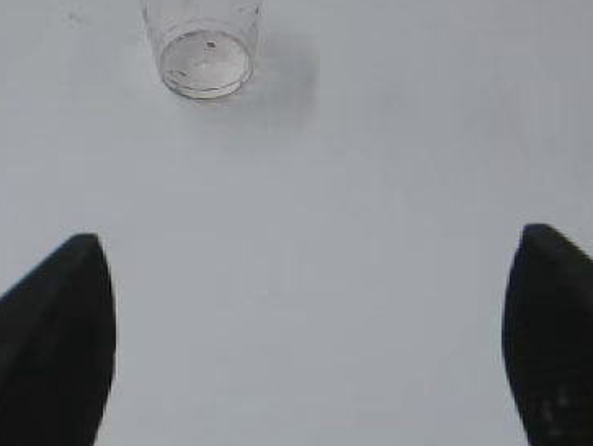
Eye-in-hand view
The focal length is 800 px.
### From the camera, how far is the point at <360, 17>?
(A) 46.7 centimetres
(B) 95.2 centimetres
(A)

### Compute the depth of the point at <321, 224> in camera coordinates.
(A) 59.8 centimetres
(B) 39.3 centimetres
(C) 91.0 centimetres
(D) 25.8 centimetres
(B)

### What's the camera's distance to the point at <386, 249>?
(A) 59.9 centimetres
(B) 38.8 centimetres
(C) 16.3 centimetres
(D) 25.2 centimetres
(B)

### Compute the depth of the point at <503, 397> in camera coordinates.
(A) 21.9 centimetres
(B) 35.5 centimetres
(B)

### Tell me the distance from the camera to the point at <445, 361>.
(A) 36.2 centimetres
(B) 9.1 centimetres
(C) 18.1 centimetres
(A)

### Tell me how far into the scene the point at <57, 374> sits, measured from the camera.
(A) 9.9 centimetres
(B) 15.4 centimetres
(A)

